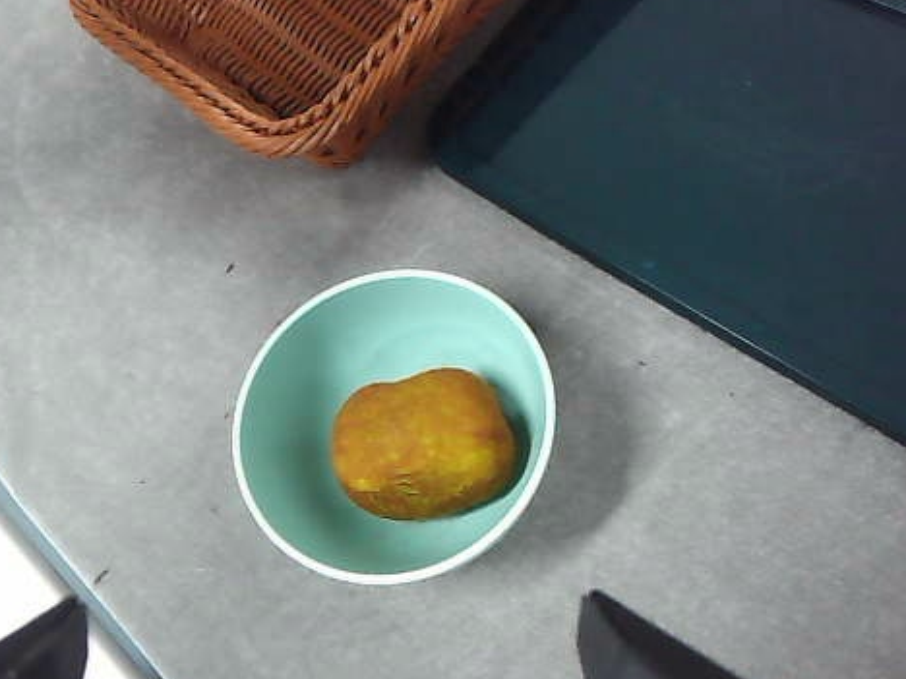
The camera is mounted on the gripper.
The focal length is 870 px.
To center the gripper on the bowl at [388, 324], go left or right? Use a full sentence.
In the photo, the bowl is found to the right of the gripper.
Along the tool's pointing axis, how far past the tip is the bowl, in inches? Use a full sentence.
The forward offset of the bowl from the gripper's fingertips along the gripper's axis is 9.6 inches.
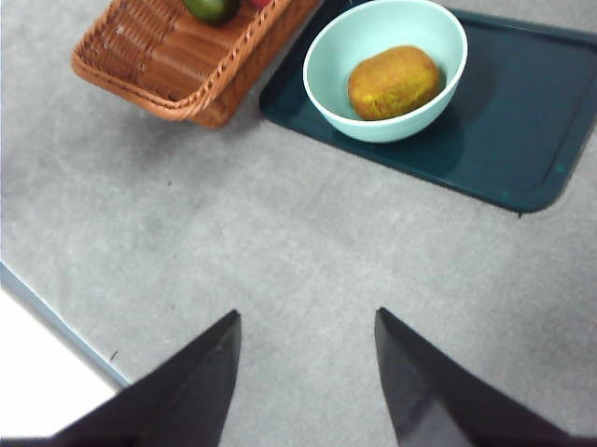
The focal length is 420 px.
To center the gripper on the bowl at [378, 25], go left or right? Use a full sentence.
In the photo, the bowl is found to the right of the gripper.
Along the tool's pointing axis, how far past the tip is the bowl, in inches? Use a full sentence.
The forward offset of the bowl from the gripper's fingertips along the gripper's axis is 11.0 inches.
